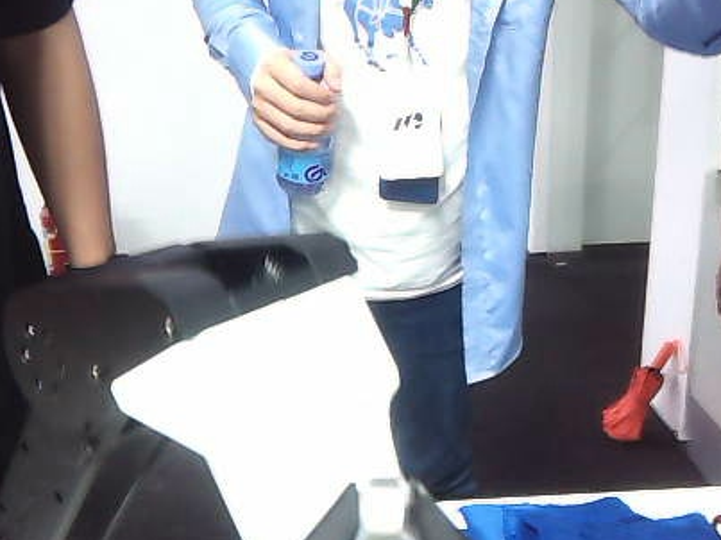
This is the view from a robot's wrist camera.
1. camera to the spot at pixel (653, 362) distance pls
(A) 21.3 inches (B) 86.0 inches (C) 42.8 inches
(B) 86.0 inches
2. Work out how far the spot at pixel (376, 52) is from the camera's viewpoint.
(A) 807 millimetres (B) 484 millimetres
(A) 807 millimetres
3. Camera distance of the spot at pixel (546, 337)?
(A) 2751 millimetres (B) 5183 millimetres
(A) 2751 millimetres
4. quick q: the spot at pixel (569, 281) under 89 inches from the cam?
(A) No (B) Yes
(A) No
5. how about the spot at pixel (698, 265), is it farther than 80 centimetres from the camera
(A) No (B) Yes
(B) Yes
